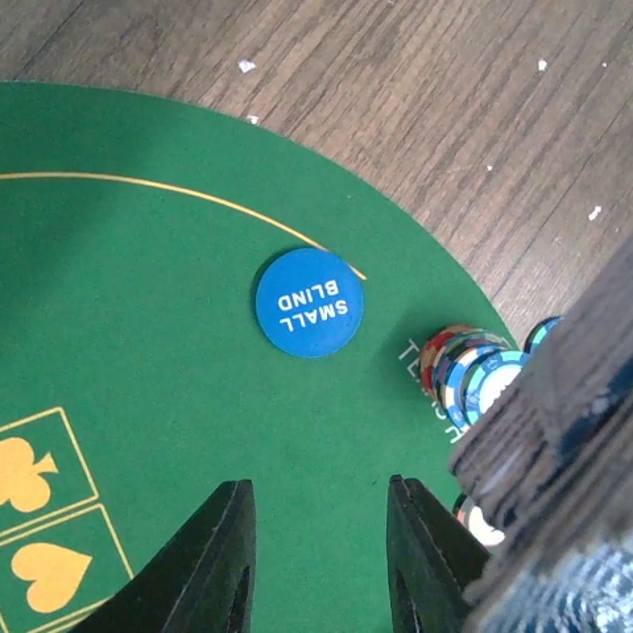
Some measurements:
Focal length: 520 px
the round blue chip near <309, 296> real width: 48 millimetres
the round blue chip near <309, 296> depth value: 230 millimetres
